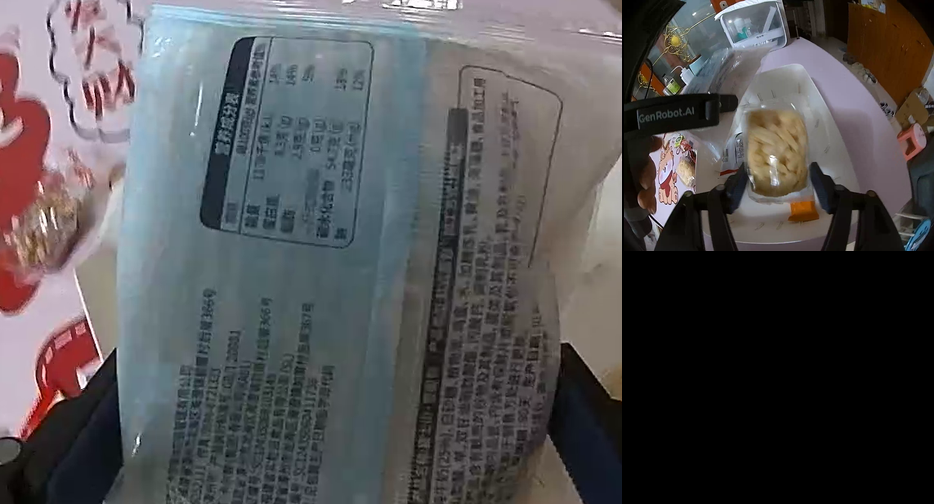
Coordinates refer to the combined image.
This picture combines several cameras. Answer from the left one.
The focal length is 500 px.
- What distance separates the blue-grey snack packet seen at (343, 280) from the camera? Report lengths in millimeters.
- Approximately 100 mm.
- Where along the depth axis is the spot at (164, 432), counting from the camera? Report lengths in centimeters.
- Its depth is about 9.6 cm.
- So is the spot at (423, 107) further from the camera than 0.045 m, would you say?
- yes
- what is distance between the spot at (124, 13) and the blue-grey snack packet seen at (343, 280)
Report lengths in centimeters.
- I'd say 39.5 cm.
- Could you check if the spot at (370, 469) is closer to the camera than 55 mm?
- no
